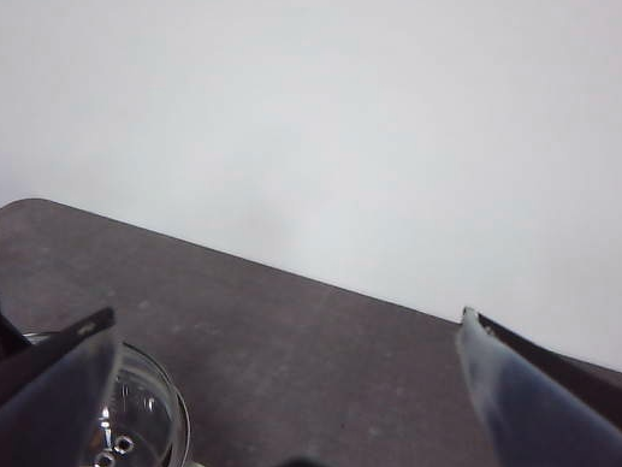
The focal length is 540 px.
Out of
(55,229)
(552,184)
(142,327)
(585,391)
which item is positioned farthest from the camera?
(55,229)

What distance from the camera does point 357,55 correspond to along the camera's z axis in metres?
0.75

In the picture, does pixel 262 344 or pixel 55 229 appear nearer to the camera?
pixel 262 344

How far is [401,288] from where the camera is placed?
0.92 meters

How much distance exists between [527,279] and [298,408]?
15.57 inches

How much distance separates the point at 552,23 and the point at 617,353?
506mm

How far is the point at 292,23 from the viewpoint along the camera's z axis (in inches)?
29.90

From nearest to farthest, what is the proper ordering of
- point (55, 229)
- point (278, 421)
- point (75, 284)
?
point (278, 421)
point (75, 284)
point (55, 229)

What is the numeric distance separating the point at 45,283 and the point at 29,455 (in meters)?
0.87

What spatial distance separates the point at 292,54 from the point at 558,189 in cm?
41.5

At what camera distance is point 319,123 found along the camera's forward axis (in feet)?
2.69

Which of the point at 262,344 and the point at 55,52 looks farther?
the point at 55,52

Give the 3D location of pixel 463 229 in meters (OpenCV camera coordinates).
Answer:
(0.230, -0.007, 0.830)

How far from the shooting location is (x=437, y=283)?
89.3 centimetres

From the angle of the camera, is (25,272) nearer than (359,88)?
No

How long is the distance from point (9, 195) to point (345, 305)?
0.74 metres

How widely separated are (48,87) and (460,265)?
769 mm

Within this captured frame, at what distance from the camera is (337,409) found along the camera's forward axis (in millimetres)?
730

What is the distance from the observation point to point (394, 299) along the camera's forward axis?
93.6cm

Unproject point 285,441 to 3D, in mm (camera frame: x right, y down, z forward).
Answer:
(-31, 256, 679)

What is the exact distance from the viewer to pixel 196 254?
39.09 inches

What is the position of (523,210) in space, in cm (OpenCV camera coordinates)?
(30.1, -3.4, 78.3)

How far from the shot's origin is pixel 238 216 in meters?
0.96
